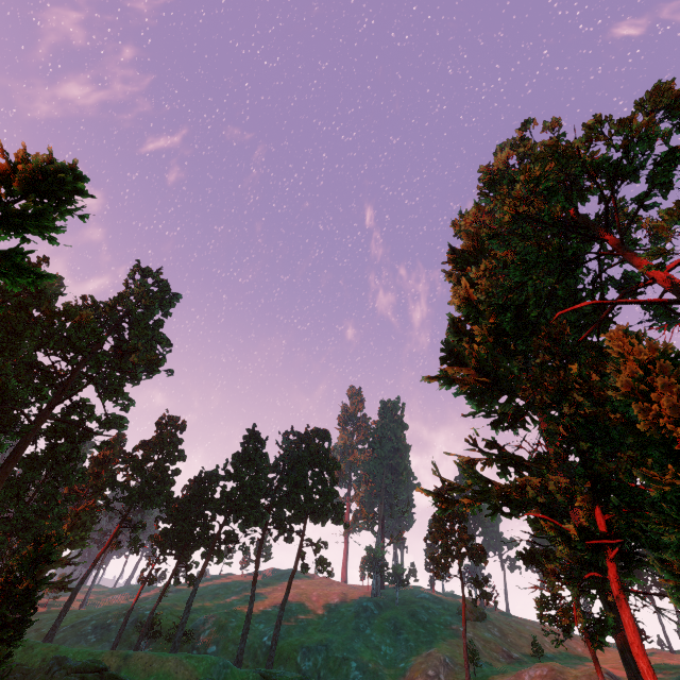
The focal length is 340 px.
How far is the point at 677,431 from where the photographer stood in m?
15.6

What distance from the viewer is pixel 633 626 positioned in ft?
54.4

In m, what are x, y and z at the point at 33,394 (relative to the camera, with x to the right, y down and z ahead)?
(-31.47, 5.62, 34.91)

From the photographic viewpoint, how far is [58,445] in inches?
1665

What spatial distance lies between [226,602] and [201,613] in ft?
19.5

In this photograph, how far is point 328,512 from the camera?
61.6 metres

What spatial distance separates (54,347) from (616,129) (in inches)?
2300

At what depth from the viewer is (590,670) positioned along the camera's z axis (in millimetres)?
40625

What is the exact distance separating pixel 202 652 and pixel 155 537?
59.7ft

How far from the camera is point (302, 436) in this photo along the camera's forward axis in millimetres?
70938

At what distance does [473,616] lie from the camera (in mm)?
64875

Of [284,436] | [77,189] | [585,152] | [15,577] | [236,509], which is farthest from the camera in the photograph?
[284,436]

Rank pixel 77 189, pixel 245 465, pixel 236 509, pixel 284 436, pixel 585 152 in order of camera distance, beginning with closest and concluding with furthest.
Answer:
1. pixel 77 189
2. pixel 585 152
3. pixel 236 509
4. pixel 245 465
5. pixel 284 436

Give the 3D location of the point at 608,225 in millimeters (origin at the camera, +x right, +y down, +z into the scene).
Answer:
(23351, -9942, 29594)

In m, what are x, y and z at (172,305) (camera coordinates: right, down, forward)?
(-28.32, -5.84, 57.53)

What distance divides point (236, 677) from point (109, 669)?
517 inches

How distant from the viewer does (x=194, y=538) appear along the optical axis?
165 ft

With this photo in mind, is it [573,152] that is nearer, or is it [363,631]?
[573,152]

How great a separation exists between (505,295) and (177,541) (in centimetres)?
5326

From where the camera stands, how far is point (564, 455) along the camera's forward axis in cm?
2661

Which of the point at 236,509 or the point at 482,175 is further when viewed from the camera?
the point at 236,509

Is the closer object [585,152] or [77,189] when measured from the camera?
[77,189]

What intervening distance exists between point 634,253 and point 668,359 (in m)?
13.2
